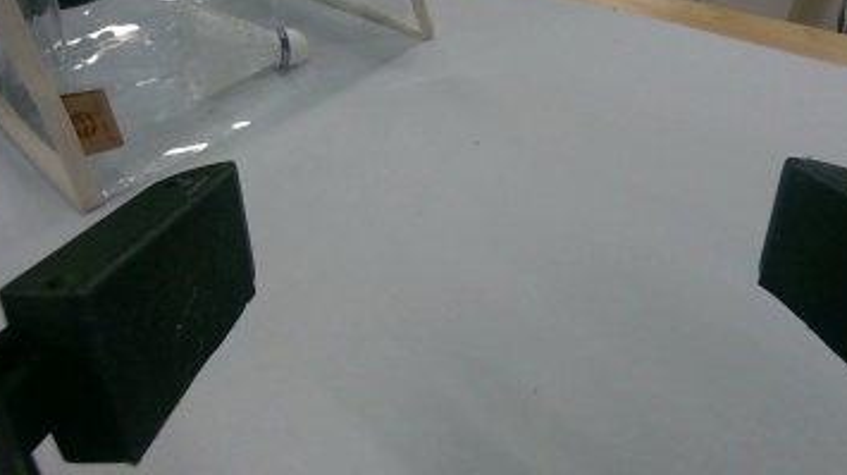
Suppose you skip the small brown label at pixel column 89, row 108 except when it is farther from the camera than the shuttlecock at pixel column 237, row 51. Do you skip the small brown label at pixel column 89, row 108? Yes
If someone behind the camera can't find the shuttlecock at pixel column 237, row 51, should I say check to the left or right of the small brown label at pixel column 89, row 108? Right
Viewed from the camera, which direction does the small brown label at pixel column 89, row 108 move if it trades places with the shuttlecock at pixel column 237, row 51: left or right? Right
